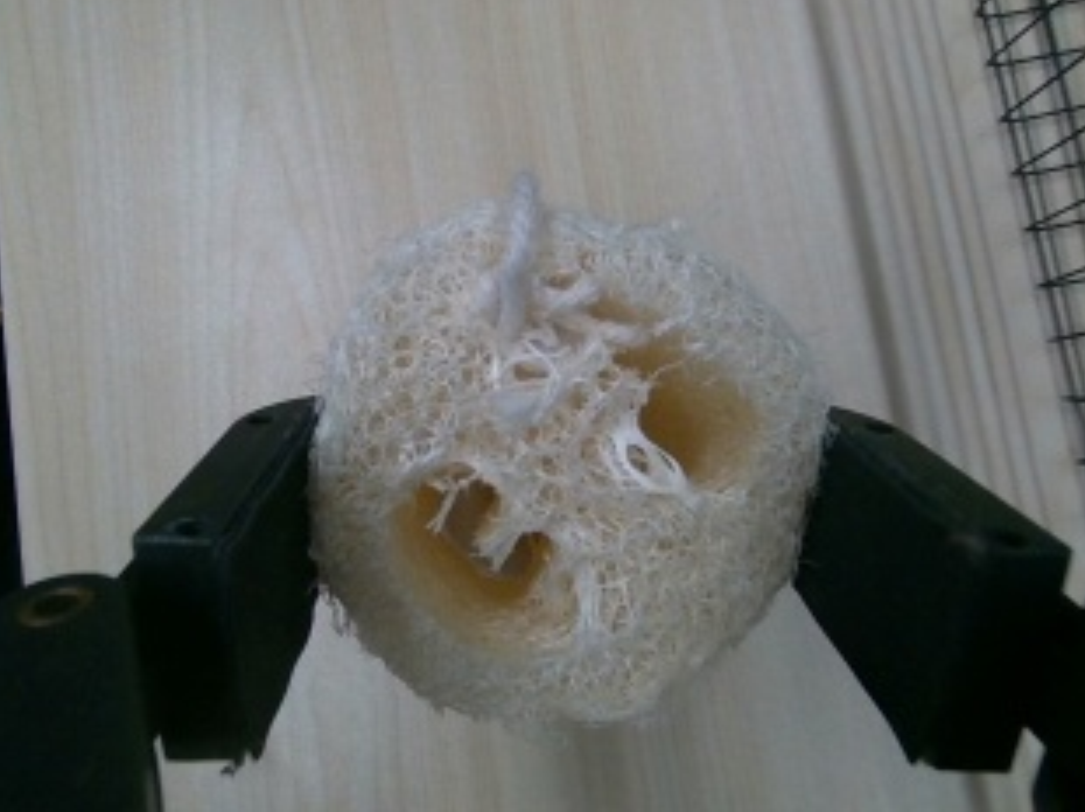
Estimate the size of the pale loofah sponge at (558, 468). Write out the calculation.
Real span: about 5.0 cm
Edges: (471, 713), (644, 228)
Span in pixels = sqrt((644 - 471)^2 + (713 - 228)^2) = 515 px
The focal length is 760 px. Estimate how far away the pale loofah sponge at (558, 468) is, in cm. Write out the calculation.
Distance = focal length * real span / span in pixels = 760 * 5.0 / 515 = 7.4 cm
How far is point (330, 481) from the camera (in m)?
0.075
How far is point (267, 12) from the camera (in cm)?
19.2
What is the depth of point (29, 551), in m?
0.181
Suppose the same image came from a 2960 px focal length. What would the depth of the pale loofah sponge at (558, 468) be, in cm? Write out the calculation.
Distance = focal length * real span / span in pixels = 2960 * 5.0 / 515 = 28.7 cm
